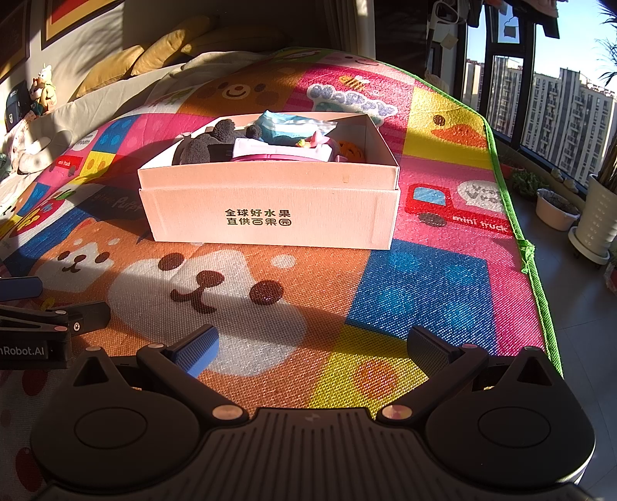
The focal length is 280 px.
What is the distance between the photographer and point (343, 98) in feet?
1.34

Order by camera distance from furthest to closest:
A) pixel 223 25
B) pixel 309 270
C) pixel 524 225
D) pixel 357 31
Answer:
1. pixel 524 225
2. pixel 223 25
3. pixel 357 31
4. pixel 309 270

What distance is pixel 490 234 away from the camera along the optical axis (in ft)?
0.77

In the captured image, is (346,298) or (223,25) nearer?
(346,298)

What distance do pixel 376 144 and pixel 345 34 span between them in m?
0.74

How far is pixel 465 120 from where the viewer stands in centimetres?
38.8

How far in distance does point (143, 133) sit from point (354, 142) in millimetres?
375

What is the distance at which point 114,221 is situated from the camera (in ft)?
0.85

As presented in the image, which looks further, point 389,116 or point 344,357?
point 389,116

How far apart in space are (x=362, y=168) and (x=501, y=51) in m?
3.14

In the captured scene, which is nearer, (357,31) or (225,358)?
(225,358)

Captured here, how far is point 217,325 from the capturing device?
159mm

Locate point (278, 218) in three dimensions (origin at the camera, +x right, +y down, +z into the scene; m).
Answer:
(-0.023, -0.029, 0.201)

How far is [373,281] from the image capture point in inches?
7.43

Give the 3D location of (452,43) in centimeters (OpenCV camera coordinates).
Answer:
(72.6, -111.0, 102.6)

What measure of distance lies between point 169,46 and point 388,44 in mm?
871

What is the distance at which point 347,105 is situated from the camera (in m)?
0.40

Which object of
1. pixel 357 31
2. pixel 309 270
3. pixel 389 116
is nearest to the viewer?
pixel 309 270

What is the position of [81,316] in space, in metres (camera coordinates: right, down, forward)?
(-0.141, 0.034, 0.132)

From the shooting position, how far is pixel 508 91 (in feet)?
6.41

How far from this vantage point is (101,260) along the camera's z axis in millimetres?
206

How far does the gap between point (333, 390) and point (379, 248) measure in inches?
4.59

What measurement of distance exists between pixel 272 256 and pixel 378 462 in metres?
0.18
